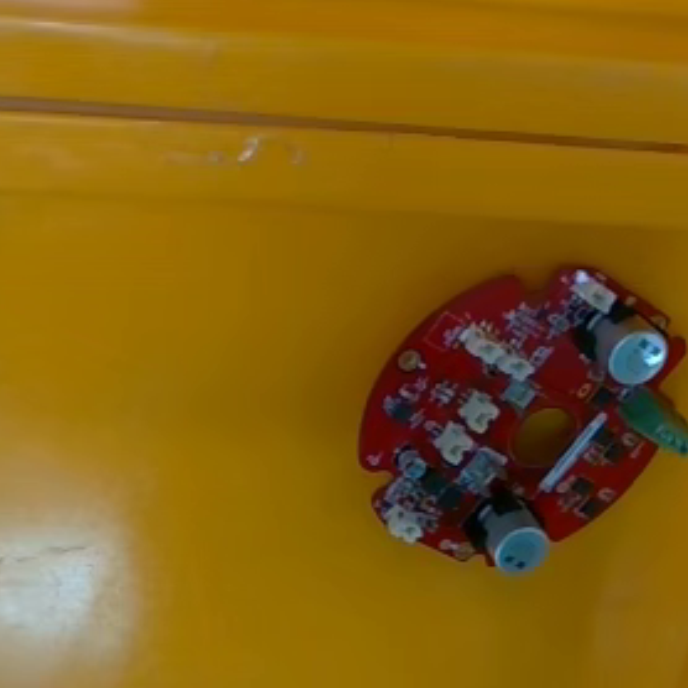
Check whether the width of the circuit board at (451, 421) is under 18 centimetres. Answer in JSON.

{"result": true}

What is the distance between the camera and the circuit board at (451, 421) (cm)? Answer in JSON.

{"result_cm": 26.0}

